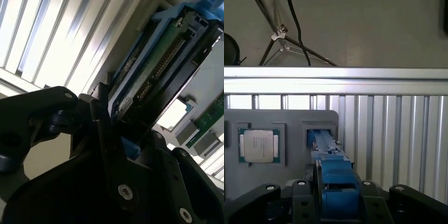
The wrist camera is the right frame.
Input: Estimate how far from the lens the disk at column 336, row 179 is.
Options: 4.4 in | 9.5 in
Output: 4.4 in
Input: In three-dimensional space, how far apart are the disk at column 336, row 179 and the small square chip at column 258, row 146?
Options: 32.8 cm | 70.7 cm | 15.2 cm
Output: 15.2 cm
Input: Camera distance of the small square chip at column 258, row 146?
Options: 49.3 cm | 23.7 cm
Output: 23.7 cm
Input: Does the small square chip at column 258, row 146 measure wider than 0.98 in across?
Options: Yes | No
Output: Yes
